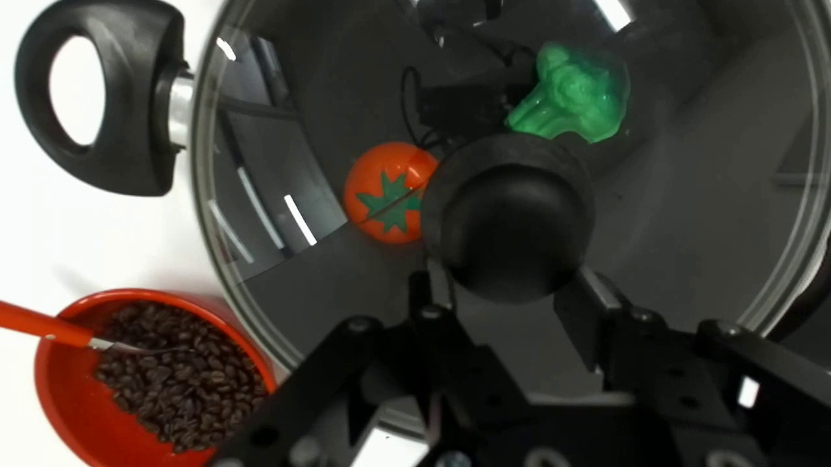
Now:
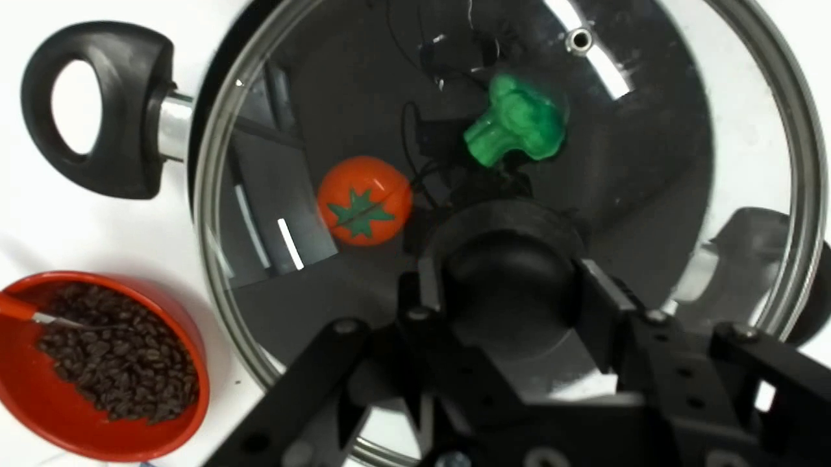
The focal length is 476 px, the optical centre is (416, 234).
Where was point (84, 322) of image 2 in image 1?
[142, 346]
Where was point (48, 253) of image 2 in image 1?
[98, 276]
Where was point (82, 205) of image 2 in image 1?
[132, 219]
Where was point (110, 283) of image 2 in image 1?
[168, 298]
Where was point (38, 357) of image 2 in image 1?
[97, 388]
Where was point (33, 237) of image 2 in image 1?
[83, 259]
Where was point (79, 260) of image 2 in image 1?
[132, 280]
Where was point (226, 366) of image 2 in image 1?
hidden
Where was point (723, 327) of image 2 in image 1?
on the gripper
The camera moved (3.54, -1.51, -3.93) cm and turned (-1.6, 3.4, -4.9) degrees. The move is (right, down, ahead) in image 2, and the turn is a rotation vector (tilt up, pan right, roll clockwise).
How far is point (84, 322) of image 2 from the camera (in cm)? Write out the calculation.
Same point in image 1: (142, 346)
Lens distortion: small
Without the rotation = (142, 346) rotated by (1.6, -3.4, 4.9) degrees = (96, 310)
Disparity in x = 96 − 84 = 12 px
Pixels from centre = 96 − 416 = -320 px
Depth = (focal length × move right − pixels from centre × move ahead) ÷ disparity = (476 × 3.54 − (-320) × (-3.93)) ÷ 12 = (1685.04 − 1257.6) ÷ 12 = 427.44 ÷ 12 = 35.6 cm
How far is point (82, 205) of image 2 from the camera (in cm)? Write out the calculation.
Same point in image 1: (132, 219)
Lens distortion: small
Without the rotation = (132, 219) rotated by (1.6, -3.4, 4.9) degrees = (95, 178)
Disparity in y = 178 − 205 = -27 px
Pixels from centre = 178 − 234 = -56 px
Depth = (focal length × move down − pixels from centre × move ahead) ÷ disparity = (476 × (-1.51) − (-56) × (-3.93)) ÷ (-27) = (-718.76 − 220.08) ÷ (-27) = -938.84 ÷ (-27) = 34.8 cm
